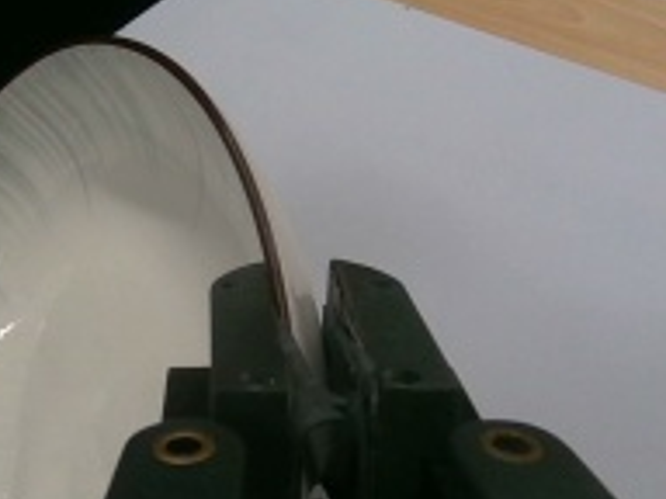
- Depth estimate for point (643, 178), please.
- 38.4 cm
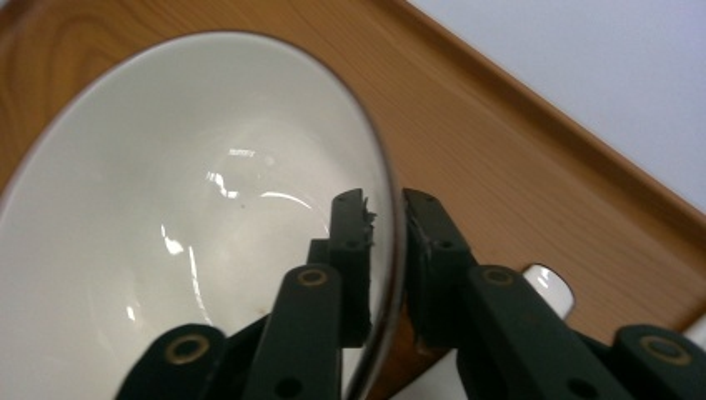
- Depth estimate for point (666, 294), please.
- 11.0 cm
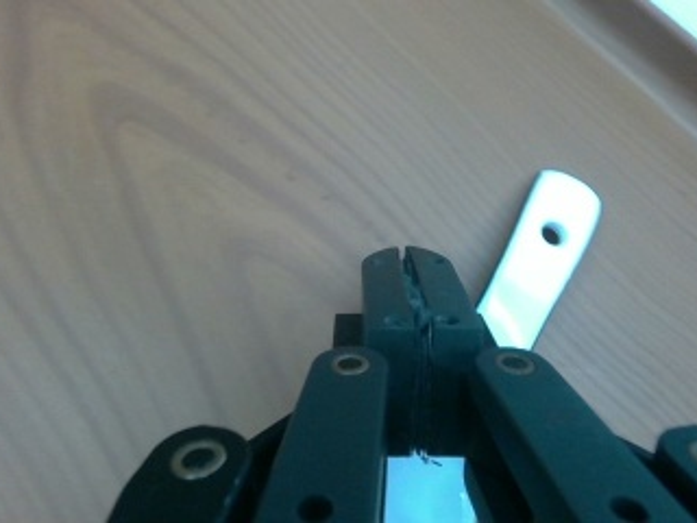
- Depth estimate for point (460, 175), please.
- 12.4 cm
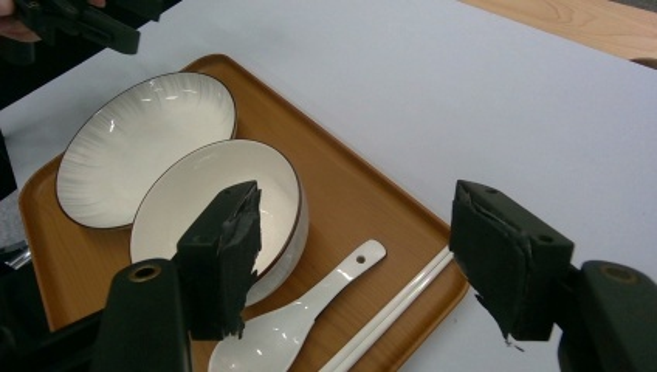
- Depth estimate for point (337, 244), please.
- 25.0 cm
